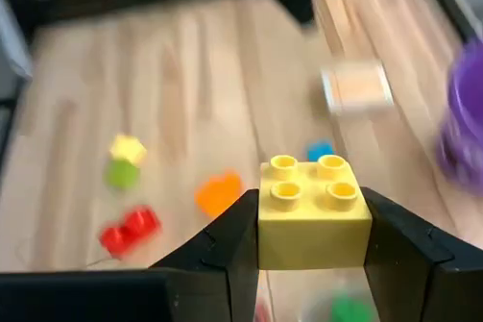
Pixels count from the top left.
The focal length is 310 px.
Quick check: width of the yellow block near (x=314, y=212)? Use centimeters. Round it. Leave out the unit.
3
